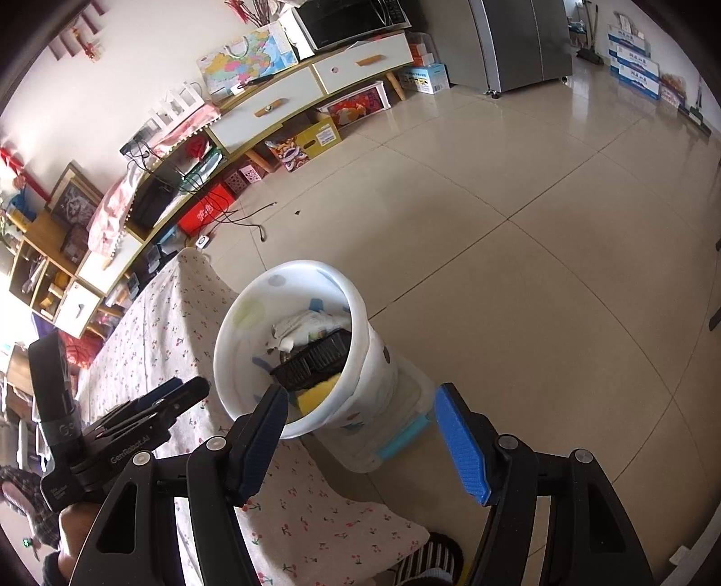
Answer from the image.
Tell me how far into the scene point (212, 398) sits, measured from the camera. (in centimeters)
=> 26.1
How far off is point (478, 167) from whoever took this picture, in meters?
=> 0.698
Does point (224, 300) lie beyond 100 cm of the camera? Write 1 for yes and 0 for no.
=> 0
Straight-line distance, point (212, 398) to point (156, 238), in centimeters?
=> 116.1
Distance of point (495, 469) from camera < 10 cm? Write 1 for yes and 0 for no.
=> 1
